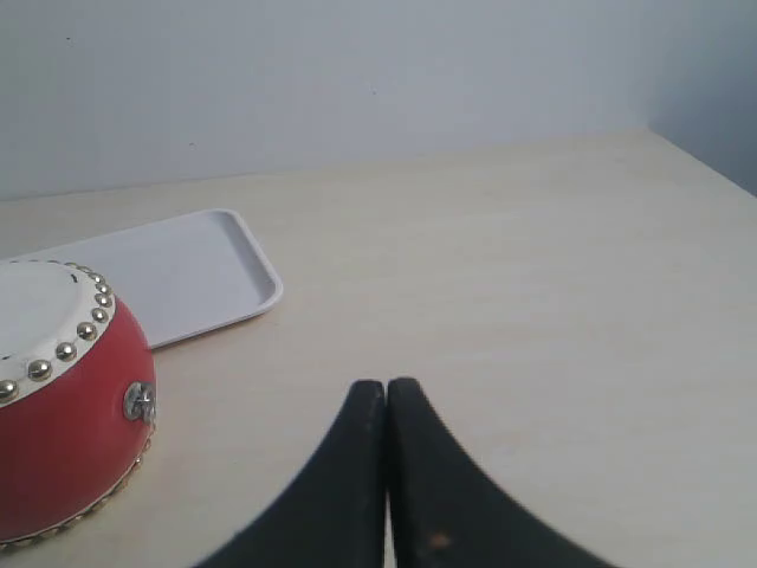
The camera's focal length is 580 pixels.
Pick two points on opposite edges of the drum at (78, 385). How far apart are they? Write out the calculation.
Physical size ≈ 13.1 cm
Endpoints: (78, 265), (78, 518)
Apparent size = 518 − 265 = 253 px
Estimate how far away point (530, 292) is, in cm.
45.6
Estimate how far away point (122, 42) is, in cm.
57.7
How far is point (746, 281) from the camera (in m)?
0.455
